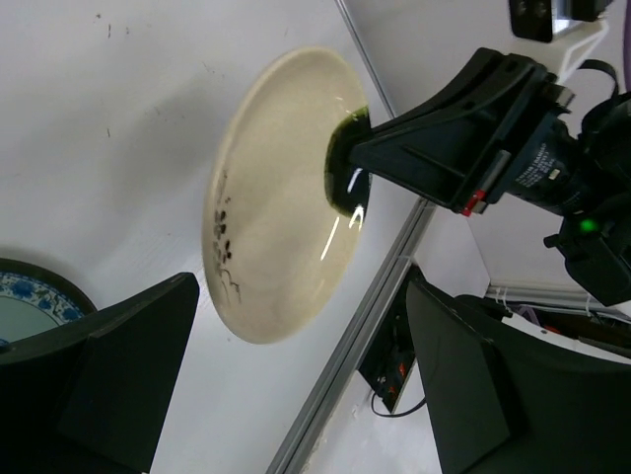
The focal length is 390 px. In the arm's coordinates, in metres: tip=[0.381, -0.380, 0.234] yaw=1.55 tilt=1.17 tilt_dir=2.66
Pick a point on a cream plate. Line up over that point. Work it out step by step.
Cream plate: pixel (279, 247)
Going straight down, the gripper lands at: (233, 281)
Gap right in the picture ≈ 0.037 m
Gap up in the picture ≈ 0.019 m
Picture right, in the arm's axes = (cos(yaw), sin(yaw)) = (cos(1.55), sin(1.55)) = (0.021, 1.000)
Picture up, in the arm's axes = (-sin(yaw), cos(yaw)) = (-1.000, 0.021)
Move = gap right · picture right + gap up · picture up = 0.037 · (0.021, 1.000) + 0.019 · (-1.000, 0.021) = (-0.018, 0.037) m
Target = tip + move = (0.381, -0.380) + (-0.018, 0.037) = (0.363, -0.343) m
Length of the move = √((-0.018)² + 0.037²) = 0.041 m
Lined up before moving (within 0.02 m)? 0.041 ≥ 0.02, so no
